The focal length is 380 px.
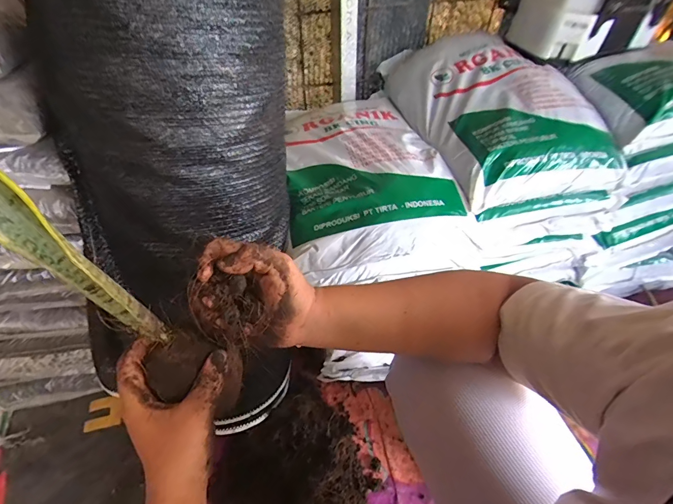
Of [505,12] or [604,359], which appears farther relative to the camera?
[505,12]

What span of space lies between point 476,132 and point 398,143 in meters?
0.14

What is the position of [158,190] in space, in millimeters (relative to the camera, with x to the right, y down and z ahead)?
(-207, -71, 442)

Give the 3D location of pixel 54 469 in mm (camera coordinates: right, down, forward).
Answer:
(-556, 430, 751)

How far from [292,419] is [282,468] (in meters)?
0.09

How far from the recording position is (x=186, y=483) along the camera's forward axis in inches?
11.07

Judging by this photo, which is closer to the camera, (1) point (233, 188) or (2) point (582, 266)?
(1) point (233, 188)

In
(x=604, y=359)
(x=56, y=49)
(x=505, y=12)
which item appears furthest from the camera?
(x=505, y=12)

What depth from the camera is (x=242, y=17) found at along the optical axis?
40.0 cm

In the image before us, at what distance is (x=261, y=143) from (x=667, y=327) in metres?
0.44

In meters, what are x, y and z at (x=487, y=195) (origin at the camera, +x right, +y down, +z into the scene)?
(0.244, -0.092, 0.617)

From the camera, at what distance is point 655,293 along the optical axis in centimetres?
102.3

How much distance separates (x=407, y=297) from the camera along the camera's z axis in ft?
1.18

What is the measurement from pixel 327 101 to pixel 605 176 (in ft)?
1.98

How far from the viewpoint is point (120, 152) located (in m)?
0.41

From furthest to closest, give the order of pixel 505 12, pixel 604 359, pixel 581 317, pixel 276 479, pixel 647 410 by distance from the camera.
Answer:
pixel 505 12 → pixel 276 479 → pixel 581 317 → pixel 604 359 → pixel 647 410

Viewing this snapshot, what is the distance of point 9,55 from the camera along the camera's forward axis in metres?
0.44

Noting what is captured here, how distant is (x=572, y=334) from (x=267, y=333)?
0.800ft

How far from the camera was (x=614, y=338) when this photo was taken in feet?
0.85

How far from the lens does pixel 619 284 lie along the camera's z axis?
3.144 feet

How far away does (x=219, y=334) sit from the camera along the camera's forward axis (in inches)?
12.44

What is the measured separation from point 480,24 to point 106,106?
85.3 centimetres

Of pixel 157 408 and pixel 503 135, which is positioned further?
pixel 503 135
